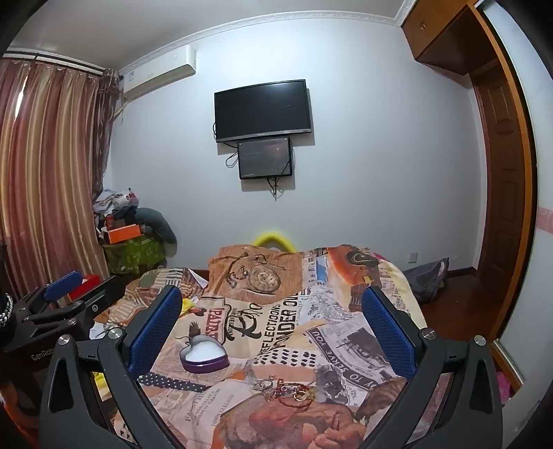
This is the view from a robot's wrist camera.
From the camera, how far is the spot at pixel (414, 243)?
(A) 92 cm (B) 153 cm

B

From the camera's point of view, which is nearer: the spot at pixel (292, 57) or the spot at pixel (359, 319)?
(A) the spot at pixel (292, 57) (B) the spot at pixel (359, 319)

B

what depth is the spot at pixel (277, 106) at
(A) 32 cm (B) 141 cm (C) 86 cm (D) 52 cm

B

